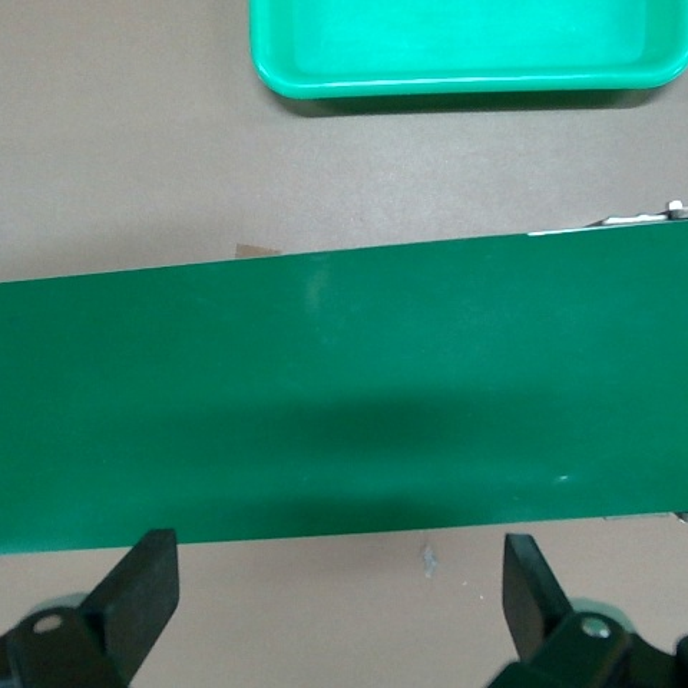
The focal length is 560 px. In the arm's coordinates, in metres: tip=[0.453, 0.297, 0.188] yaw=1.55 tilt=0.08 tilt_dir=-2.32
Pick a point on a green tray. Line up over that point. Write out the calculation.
Green tray: pixel (316, 49)
Going straight down, the gripper lands at: (374, 446)
Error right in the image: about -0.037 m
Error up in the image: about 0.231 m
Image right, in the arm's axes = (cos(yaw), sin(yaw)) = (cos(1.55), sin(1.55)) = (0.021, 1.000)
Image up, in the arm's axes = (-sin(yaw), cos(yaw)) = (-1.000, 0.021)
Move = error right * image right + error up * image up = -0.037 * (0.021, 1.000) + 0.231 * (-1.000, 0.021) = (-0.232, -0.032) m
Target = tip + move = (0.453, 0.297) + (-0.232, -0.032) = (0.221, 0.265) m
Distance to move = sqrt((-0.232)^2 + (-0.032)^2) = 0.234 m
Lined up before the move (within 0.02 m)? 0.234 >= 0.02, so no
